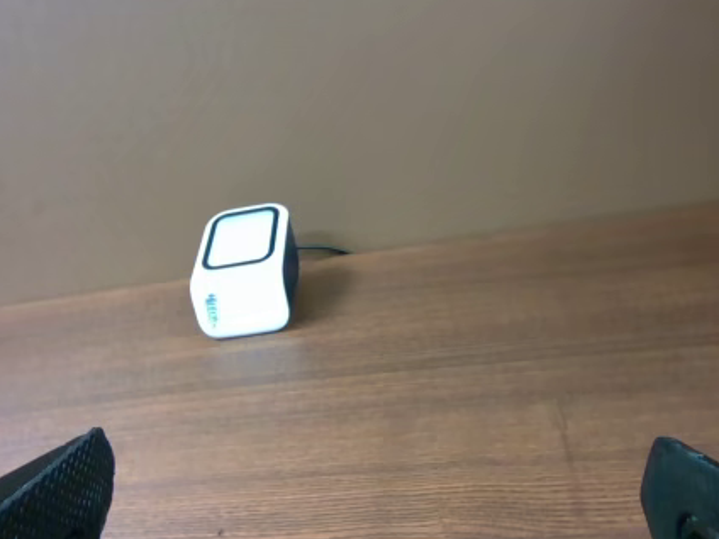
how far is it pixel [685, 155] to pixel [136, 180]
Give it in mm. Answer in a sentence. The estimated distance from pixel [136, 180] to pixel [685, 155] is 604 millimeters.
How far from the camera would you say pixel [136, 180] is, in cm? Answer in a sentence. Pixel [136, 180] sits 63.3 centimeters from the camera.
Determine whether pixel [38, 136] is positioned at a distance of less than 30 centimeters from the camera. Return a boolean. False
